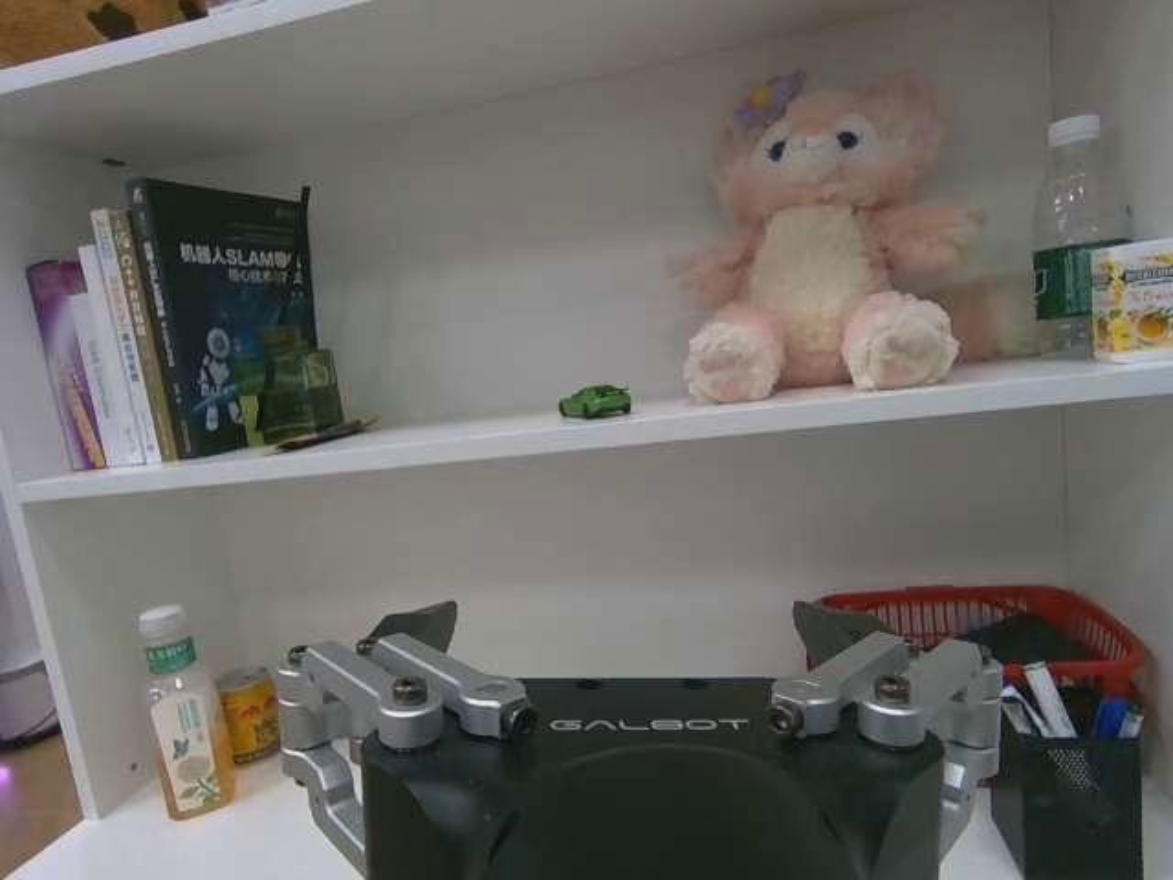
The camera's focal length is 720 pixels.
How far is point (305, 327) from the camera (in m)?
0.82
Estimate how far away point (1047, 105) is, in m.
0.64
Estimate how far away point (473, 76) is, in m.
0.68
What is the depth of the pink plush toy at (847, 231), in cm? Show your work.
Actual size ≈ 19.0 cm
Edge pixels: (735, 239), (977, 222)
Size in pixels = √((977 − 735)² + (239 − 222)²) = 243 px
Depth = focal length × actual size / size in pixels = 720 × 19.0 / 243 = 56.3 cm
